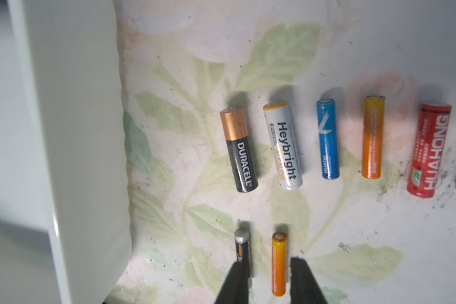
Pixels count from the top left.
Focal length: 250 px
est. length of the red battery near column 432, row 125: 48 mm
